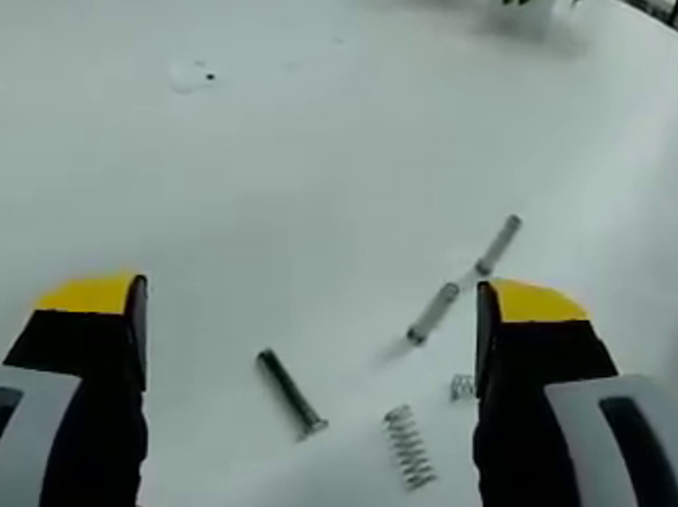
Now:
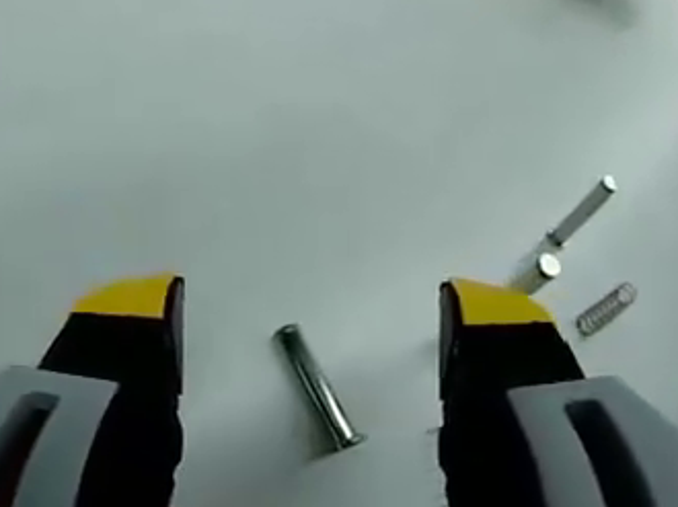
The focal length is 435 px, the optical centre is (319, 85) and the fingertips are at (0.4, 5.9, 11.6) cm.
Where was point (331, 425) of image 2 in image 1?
[302, 421]
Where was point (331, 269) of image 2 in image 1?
[300, 310]
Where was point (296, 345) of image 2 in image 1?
[274, 367]
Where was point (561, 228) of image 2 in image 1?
[488, 258]
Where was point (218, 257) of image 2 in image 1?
[211, 310]
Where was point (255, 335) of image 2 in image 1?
[241, 364]
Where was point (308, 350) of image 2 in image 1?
[284, 369]
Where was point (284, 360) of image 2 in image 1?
[267, 378]
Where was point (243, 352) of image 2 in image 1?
[235, 376]
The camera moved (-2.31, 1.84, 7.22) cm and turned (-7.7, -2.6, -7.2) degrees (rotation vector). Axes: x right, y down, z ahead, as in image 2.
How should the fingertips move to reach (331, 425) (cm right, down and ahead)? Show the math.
Match in image 1: (302, 421)
Lens distortion: too large to triangulate
Depth ≈ 12.7 cm
Right of the camera ≈ 0.5 cm
Down from the camera ≈ 12.8 cm
From the fingertips = (right, down, depth) - fingertips = (0.5, 12.8, 12.7) - (0.4, 5.9, 11.6) = (0.1, 6.9, 1.1) cm
Would closing now pinch that exact spot? no
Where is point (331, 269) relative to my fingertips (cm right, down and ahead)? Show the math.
Match in image 1: (300, 310)
Lens distortion: too large to triangulate
Depth ≈ 19.6 cm
Right of the camera ≈ 0.6 cm
Down from the camera ≈ 8.9 cm
From the fingertips = (right, down, depth) - fingertips = (0.6, 8.9, 19.6) - (0.4, 5.9, 11.6) = (0.2, 3.0, 8.0) cm
Would closing now pinch that exact spot? no
